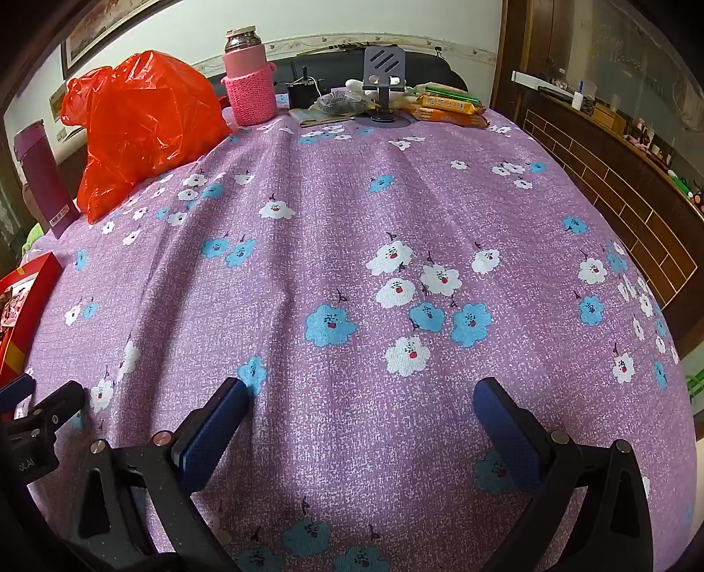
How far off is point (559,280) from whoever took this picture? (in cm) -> 14.1
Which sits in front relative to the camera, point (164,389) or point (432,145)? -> point (164,389)
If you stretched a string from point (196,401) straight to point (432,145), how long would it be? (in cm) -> 31.5
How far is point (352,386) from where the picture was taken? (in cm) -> 11.2
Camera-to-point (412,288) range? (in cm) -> 13.6
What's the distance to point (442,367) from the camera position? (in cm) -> 11.5
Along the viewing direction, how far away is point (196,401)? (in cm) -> 10.6
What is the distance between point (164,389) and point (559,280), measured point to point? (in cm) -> 23.9
